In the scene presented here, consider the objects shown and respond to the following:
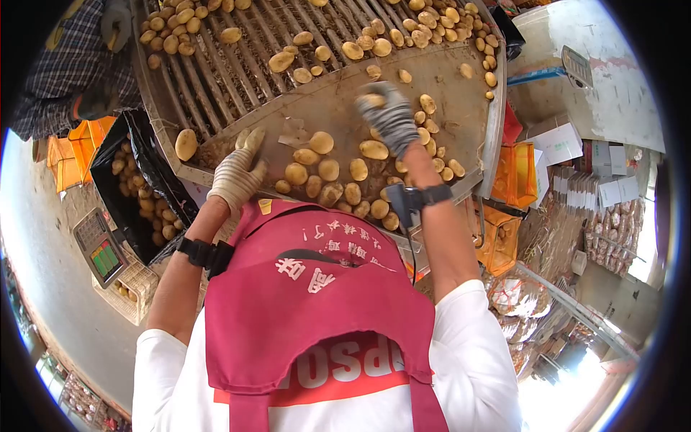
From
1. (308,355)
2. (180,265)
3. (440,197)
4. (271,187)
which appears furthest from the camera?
(271,187)

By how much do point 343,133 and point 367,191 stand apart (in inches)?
5.40

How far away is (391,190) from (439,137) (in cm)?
29.7

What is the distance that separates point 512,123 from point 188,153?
1.201 meters

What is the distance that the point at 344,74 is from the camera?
1.306 feet

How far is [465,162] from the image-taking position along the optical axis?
0.528 meters

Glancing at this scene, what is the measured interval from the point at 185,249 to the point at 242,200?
121mm

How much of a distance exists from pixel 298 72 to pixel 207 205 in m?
0.293

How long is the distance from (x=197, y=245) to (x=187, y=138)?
193 millimetres

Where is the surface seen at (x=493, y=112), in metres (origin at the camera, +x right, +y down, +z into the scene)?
(0.466, -0.300, 0.479)

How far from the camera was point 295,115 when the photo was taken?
0.404 meters

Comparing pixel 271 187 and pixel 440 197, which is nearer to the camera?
pixel 440 197

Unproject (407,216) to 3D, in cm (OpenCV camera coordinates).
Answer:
(10.9, 0.5, 32.6)

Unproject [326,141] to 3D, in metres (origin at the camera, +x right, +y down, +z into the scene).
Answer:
(-0.018, -0.138, 0.408)

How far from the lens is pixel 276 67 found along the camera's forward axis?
1.148ft

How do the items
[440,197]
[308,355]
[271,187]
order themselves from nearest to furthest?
[308,355]
[440,197]
[271,187]

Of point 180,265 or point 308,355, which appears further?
point 180,265

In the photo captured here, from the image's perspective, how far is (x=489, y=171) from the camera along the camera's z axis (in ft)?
1.659

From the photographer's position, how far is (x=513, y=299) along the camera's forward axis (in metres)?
1.005

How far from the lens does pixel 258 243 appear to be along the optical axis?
0.295 meters

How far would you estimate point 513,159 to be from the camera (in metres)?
0.705

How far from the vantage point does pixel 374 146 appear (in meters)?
0.430
